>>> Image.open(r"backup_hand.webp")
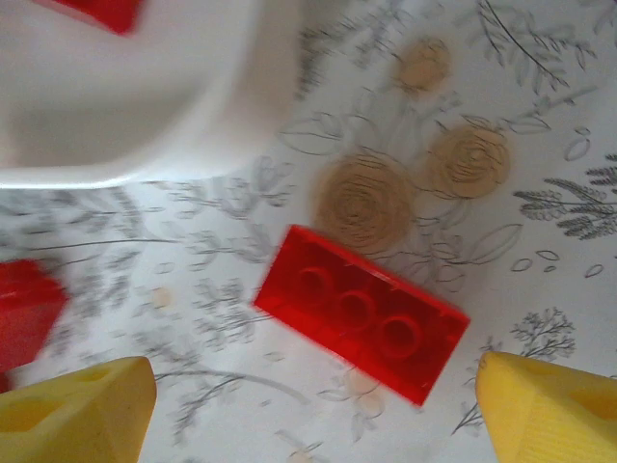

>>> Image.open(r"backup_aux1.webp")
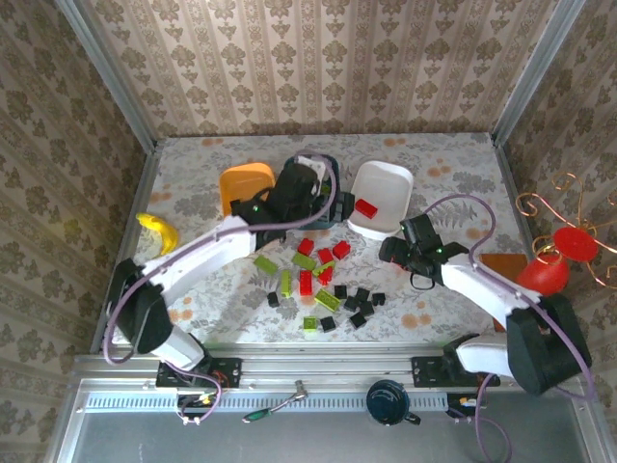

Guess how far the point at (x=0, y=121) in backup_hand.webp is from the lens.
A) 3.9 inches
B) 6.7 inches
B
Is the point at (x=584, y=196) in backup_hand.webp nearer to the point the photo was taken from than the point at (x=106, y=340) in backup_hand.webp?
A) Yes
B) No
A
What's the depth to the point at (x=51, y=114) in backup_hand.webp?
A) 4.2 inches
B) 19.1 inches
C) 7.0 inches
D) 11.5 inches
C
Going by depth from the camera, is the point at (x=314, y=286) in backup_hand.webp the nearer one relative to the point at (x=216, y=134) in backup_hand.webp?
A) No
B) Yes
A
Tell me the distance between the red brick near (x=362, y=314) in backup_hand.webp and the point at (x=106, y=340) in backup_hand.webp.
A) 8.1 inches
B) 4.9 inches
B
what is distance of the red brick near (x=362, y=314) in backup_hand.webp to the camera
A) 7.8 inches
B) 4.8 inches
B
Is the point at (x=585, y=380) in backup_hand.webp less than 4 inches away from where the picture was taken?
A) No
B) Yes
B
